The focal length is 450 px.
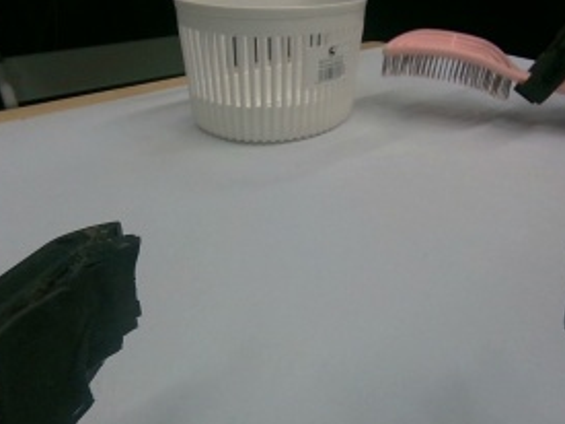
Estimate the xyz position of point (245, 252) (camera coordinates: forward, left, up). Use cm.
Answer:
(24.5, 2.0, -2.2)

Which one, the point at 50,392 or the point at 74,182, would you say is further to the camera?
the point at 74,182

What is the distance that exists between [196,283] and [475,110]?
13.71 inches

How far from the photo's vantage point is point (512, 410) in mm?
161

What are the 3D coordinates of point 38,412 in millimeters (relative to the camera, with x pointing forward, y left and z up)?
(64, 35, -29)

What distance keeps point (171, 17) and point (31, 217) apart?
6.020ft

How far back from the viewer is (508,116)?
42.4cm

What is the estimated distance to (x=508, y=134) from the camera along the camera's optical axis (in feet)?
1.262

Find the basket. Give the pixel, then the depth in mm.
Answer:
(266, 68), 330 mm

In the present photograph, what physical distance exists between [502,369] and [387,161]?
194mm

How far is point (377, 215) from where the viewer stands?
276mm

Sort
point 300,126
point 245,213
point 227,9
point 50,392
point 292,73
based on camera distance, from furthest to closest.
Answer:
1. point 300,126
2. point 292,73
3. point 227,9
4. point 245,213
5. point 50,392

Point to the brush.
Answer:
(446, 54)

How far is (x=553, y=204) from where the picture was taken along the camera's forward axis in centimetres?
28.5

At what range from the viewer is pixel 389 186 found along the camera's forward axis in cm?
30.7

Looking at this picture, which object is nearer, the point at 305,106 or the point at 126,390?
the point at 126,390

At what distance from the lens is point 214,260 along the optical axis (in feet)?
0.785

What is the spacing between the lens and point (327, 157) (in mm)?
345

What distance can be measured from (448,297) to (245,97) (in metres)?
0.214
